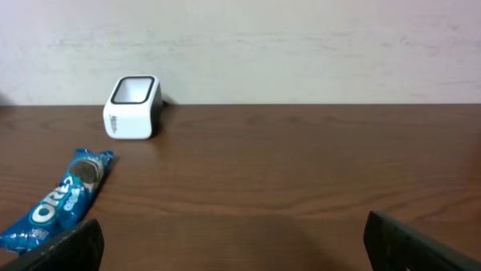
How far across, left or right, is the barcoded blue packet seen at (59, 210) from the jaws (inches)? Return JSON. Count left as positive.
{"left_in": 7.8}
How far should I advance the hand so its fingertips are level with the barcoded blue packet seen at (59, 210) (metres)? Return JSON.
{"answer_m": 0.169}
